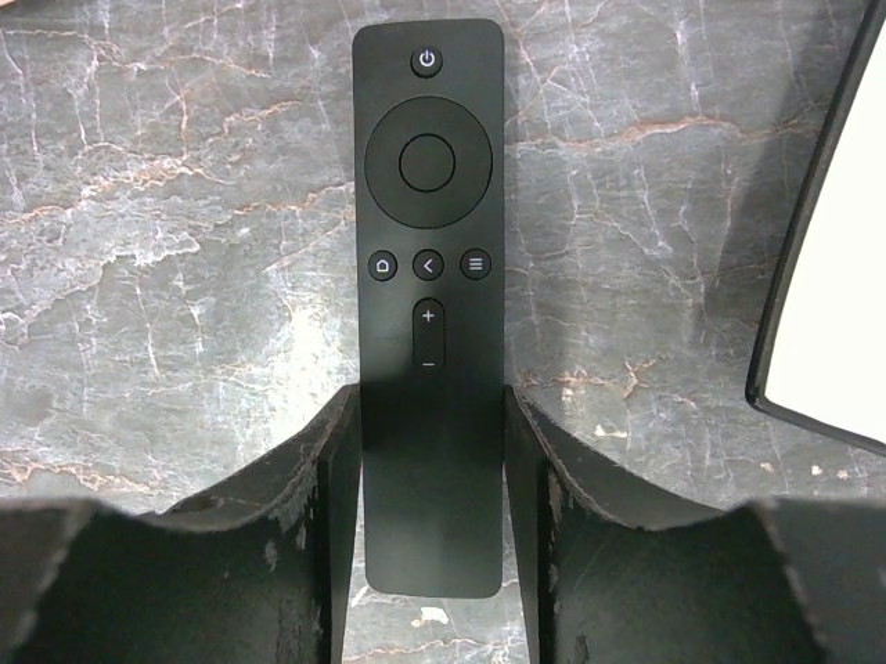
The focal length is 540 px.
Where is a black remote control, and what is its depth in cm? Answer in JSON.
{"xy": [429, 76], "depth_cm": 13.3}
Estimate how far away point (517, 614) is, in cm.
16.0
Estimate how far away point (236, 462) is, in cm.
16.1
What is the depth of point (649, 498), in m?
0.07
